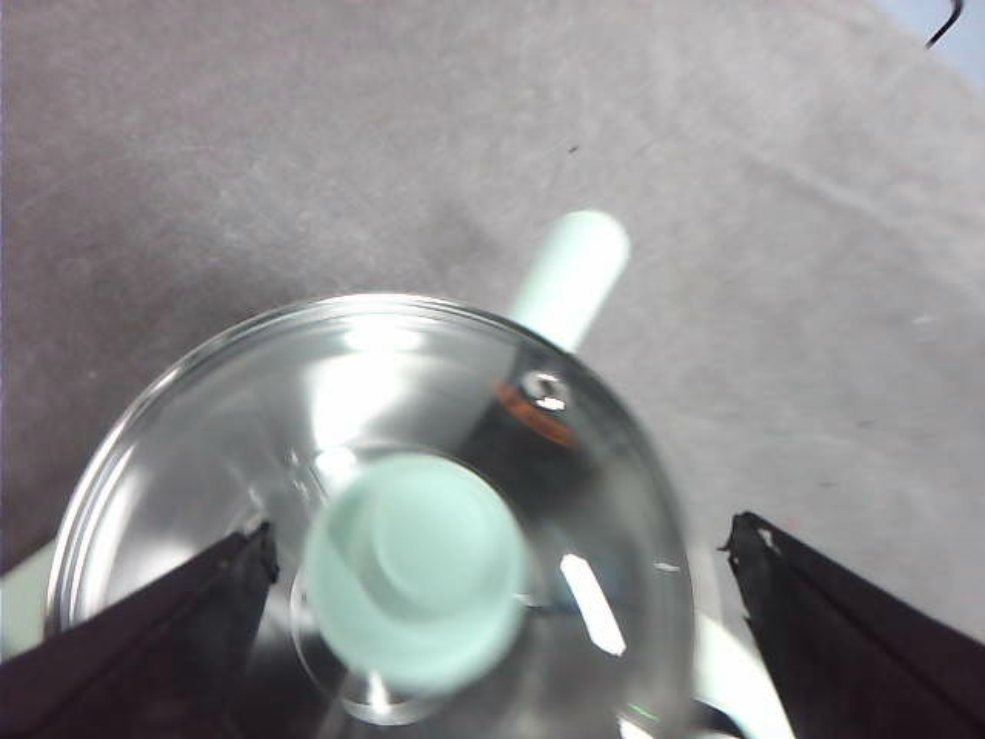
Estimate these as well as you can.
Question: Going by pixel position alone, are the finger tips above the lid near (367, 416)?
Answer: no

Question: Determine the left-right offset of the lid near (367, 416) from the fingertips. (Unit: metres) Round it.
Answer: left: 0.04 metres

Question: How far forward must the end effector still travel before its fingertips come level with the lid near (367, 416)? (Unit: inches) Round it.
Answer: around 3 inches

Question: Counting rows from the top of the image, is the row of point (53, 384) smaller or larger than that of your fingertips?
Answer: smaller

